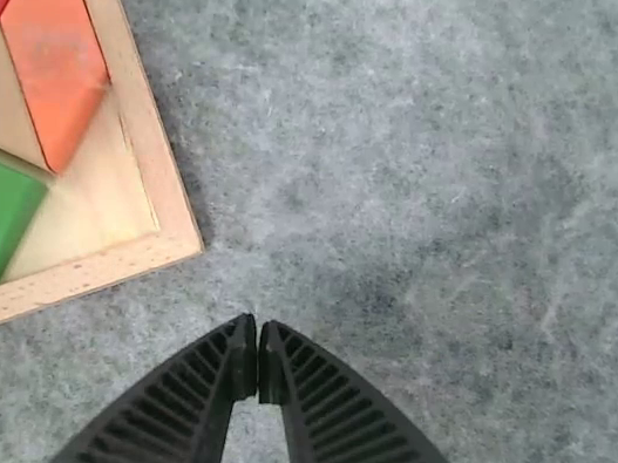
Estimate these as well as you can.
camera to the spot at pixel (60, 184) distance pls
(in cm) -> 16.3 cm
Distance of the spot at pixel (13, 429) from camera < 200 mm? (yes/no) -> Yes
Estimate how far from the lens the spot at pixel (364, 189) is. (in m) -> 0.172 m
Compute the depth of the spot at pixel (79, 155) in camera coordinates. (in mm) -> 164 mm
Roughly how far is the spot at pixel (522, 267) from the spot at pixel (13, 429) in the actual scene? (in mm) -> 166 mm
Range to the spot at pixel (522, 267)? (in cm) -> 17.4 cm
